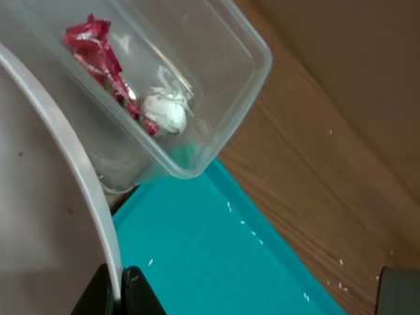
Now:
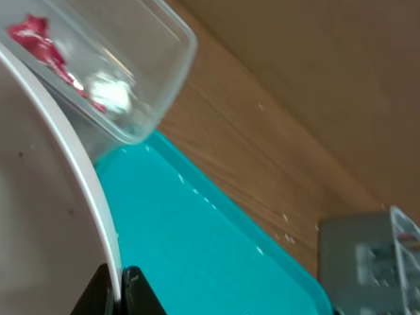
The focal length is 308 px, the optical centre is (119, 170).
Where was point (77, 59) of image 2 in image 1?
[136, 67]
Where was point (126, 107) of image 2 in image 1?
[179, 125]
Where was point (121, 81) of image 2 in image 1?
[178, 95]
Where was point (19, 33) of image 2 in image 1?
[78, 37]
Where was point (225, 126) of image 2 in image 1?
[286, 151]
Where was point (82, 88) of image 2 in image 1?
[135, 102]
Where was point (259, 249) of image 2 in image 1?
[306, 296]
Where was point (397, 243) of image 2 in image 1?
out of view
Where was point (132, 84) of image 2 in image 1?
[189, 97]
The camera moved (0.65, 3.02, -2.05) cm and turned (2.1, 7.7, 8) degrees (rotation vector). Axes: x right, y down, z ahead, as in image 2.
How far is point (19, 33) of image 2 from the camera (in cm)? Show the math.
Same point in image 1: (78, 37)
Lens distortion: small
Without the rotation = (78, 37) rotated by (-2.1, -7.7, -8) degrees = (18, 56)
Disparity in y = 56 - 33 = 23 px
Pixels from centre = 56 - 170 = -114 px
Depth = (focal length * move down - pixels from centre * move ahead) / disparity = (308 * 3.02 - (-114) * (-2.05)) / 23 = (930.16 - 233.7) / 23 = 696.46 / 23 = 30.3 cm
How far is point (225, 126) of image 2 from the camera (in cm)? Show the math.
Same point in image 1: (286, 151)
Lens distortion: small
Without the rotation = (286, 151) rotated by (-2.1, -7.7, -8) degrees = (232, 144)
Disparity in y = 144 - 126 = 18 px
Pixels from centre = 144 - 170 = -26 px
Depth = (focal length * move down - pixels from centre * move ahead) / disparity = (308 * 3.02 - (-26) * (-2.05)) / 18 = (930.16 - 53.3) / 18 = 876.86 / 18 = 48.7 cm
